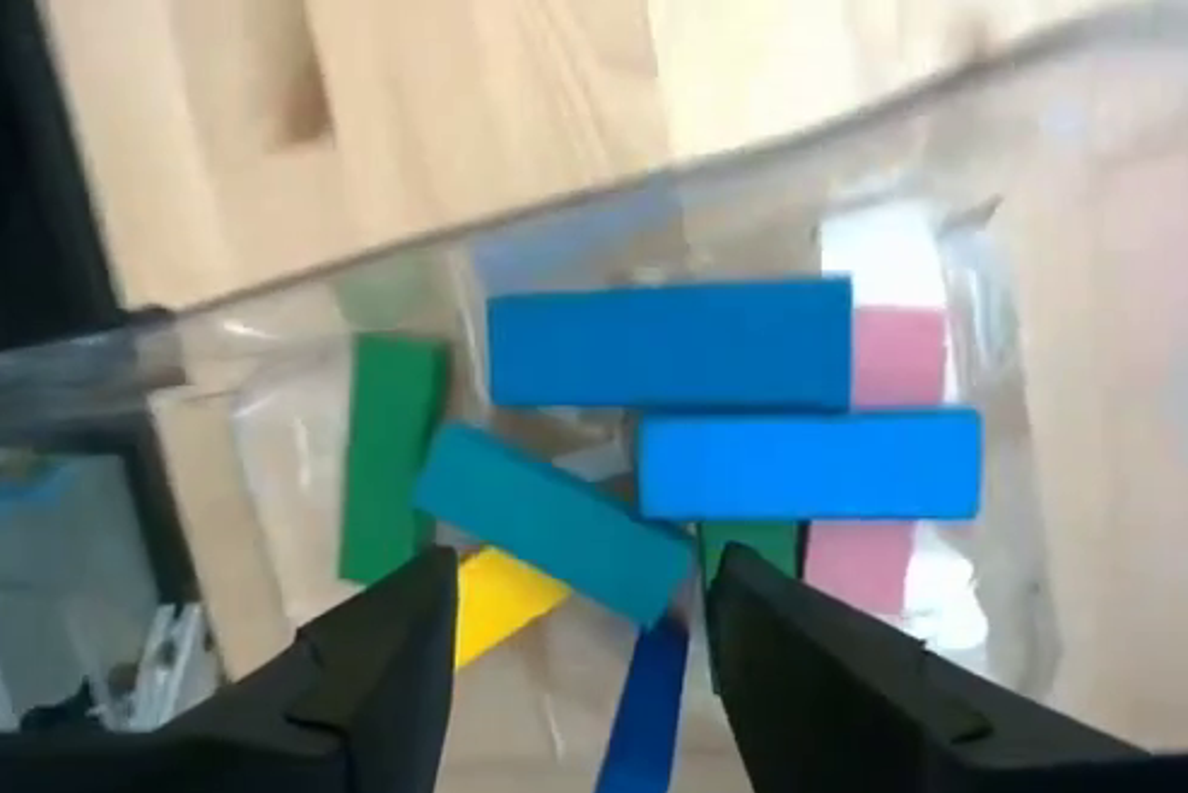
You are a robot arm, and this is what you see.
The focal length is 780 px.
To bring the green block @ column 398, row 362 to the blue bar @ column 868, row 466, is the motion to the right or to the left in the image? Right
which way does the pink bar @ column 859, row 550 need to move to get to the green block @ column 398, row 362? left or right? Left
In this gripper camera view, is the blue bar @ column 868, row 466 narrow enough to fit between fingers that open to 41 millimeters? Yep
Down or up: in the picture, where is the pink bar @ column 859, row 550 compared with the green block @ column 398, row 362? Down
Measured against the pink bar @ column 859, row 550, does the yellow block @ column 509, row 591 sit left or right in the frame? Left
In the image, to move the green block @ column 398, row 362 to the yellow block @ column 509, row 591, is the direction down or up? Down
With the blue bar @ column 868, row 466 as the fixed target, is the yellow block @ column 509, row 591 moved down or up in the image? Up
